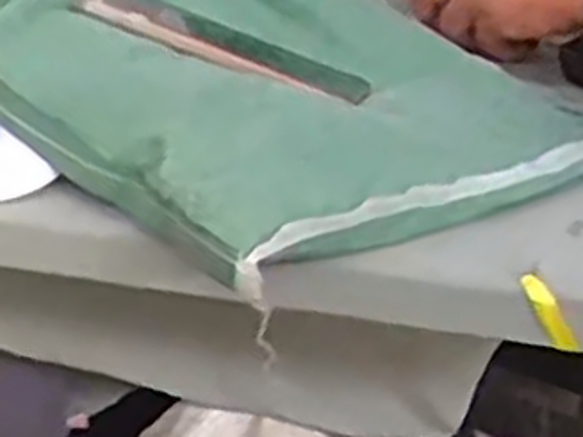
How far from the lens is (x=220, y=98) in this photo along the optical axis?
541mm

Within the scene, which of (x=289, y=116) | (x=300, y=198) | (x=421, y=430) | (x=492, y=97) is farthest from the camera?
(x=421, y=430)

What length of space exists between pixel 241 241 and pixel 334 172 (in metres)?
0.065

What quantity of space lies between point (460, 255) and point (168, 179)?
5.41 inches

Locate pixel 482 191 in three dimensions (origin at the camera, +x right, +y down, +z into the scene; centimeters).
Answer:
(8.8, -1.3, 54.8)

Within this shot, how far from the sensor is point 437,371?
65.0cm

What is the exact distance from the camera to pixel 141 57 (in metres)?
0.580

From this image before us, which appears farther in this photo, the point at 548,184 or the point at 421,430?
the point at 421,430

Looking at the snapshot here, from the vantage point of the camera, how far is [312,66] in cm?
67.5

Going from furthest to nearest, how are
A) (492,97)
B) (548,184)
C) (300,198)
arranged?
(492,97) → (548,184) → (300,198)

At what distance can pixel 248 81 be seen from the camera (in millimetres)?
572

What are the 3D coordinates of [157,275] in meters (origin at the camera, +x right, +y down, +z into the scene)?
(-0.060, 0.026, 0.514)

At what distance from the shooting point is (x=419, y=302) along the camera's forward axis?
19.99 inches

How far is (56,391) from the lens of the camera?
2.350 feet

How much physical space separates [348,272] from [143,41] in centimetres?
18.0

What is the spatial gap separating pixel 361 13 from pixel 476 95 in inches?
4.05

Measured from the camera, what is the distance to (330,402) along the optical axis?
2.325 ft

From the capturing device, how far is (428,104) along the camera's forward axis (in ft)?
1.988

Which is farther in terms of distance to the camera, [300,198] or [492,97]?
[492,97]

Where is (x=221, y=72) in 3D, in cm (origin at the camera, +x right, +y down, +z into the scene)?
(-3.5, -7.4, 57.9)

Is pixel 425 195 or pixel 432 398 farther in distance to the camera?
pixel 432 398

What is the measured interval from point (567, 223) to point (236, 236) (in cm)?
18.8

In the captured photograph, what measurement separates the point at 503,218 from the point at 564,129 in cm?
13.4
